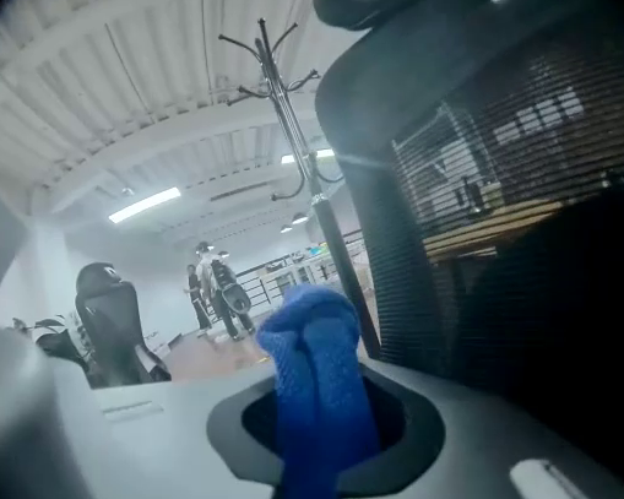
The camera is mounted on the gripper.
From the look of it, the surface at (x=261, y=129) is 282.3 centimetres from the camera.
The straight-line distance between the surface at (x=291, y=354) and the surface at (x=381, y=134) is 20.5 centimetres.
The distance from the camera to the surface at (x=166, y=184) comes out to 311.9 centimetres.
